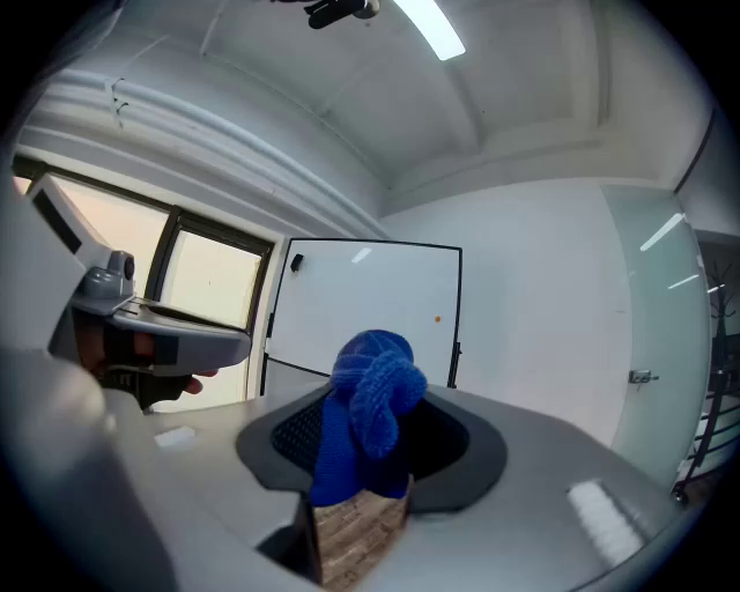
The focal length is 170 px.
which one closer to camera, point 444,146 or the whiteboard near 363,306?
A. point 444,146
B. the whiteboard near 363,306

B

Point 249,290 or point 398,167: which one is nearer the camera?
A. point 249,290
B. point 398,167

A

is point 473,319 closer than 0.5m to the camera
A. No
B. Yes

A

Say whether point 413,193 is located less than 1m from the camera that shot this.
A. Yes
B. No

B

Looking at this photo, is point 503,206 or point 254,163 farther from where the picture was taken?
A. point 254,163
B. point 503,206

B

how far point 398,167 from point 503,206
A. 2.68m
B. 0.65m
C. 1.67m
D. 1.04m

C

